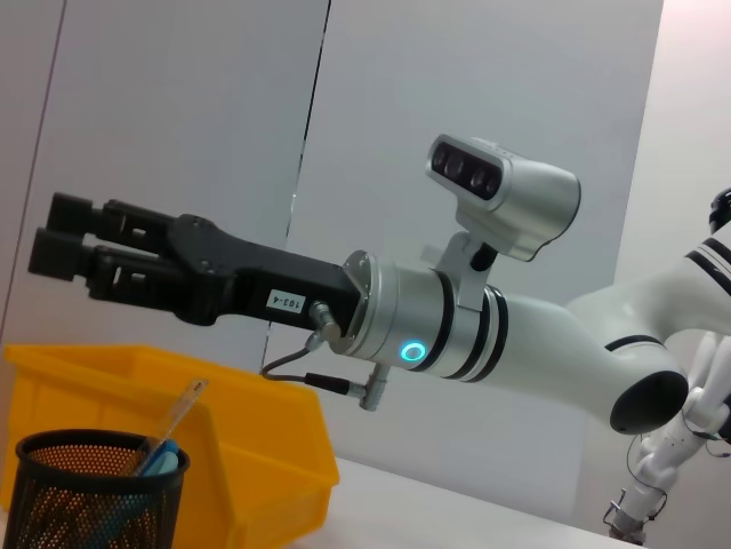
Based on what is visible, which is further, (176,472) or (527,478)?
(527,478)

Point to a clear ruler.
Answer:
(184, 410)

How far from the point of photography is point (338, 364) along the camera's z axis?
0.866m

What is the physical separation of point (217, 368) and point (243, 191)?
0.896 feet

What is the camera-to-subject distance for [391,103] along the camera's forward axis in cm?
86.9

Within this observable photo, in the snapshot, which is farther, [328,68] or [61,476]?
[328,68]

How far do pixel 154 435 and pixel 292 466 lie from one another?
0.179m

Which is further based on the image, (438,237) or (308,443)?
(438,237)

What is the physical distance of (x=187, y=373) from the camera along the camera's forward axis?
0.591 metres

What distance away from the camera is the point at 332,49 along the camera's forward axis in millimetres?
897

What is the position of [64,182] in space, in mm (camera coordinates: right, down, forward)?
(-233, -76, 558)

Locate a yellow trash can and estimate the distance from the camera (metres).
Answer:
(252, 439), 0.561 metres

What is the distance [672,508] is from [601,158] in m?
1.815

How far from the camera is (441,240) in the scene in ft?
2.750

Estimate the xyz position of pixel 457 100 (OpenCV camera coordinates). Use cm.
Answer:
(12.1, -21.5, 84.5)

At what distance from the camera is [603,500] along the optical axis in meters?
2.337

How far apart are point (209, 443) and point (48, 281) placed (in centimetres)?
22.9

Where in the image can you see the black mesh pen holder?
(93, 493)

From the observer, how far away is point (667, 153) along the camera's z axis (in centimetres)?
225.1

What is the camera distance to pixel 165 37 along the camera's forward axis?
63.5 cm
